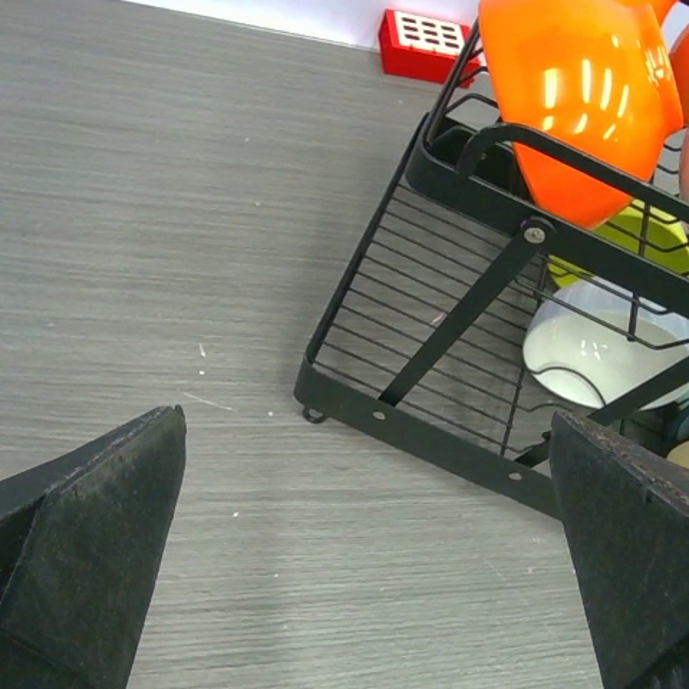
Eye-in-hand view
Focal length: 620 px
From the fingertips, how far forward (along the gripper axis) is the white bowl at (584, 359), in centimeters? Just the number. 22.0
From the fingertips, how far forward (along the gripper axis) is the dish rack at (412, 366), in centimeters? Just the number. 13.0
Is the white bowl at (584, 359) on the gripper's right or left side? right
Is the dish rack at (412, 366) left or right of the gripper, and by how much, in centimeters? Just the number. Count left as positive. -2.3
